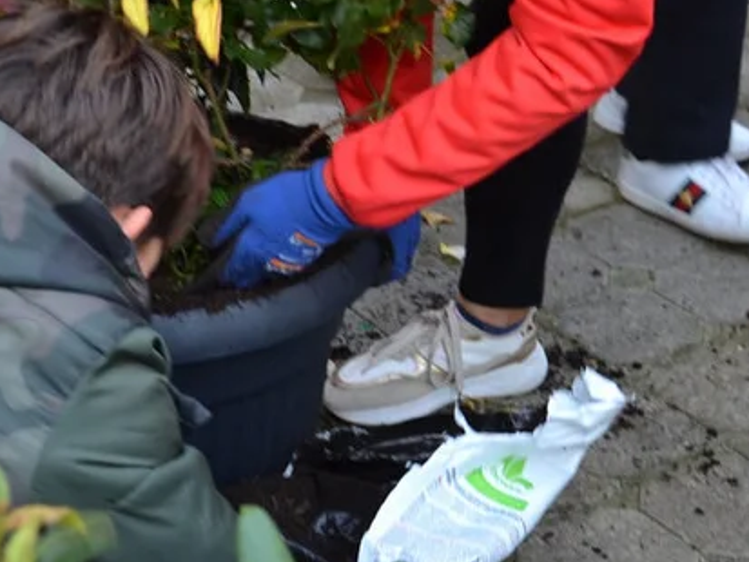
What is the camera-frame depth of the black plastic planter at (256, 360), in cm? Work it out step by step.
Edge pixels: (155, 329), (391, 248)
True span across the line of sight ≈ 31.8 cm
Span in pixels = √((391 − 155)² + (329 − 248)²) = 250 px
Focal length ≈ 1770 px
Depth = focal length × true span / span in pixels = 1770 × 31.8 / 250 = 225.1 cm
